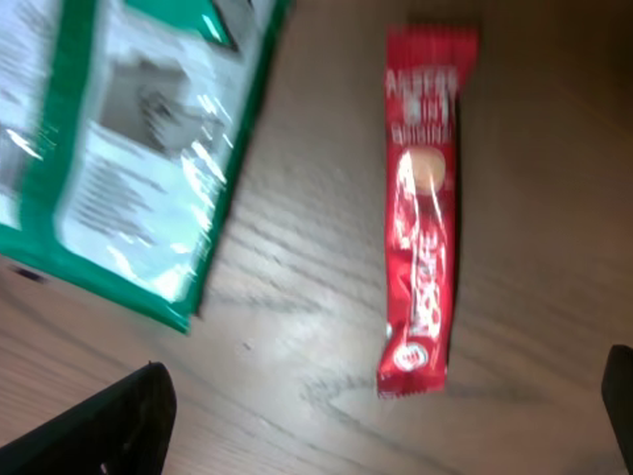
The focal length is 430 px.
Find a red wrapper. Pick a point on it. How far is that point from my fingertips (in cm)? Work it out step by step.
Where the fingertips would meet: at (376, 392), depth ~ 9.5 cm
Red wrapper: at (431, 52), depth ~ 15.4 cm
Forward = object depth - fingertip depth = 15.4 - 9.5 = 5.9 cm
Right of the fingertips ~ 2.0 cm
Down from the fingertips ~ -10.1 cm
Distance = sqrt(forward**2 + right**2 + down**2) = sqrt(5.9**2 + 2.0**2 + (-10.1)**2) = 11.9 cm
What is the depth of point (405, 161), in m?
0.163
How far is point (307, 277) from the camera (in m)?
0.197
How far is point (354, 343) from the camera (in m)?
0.205
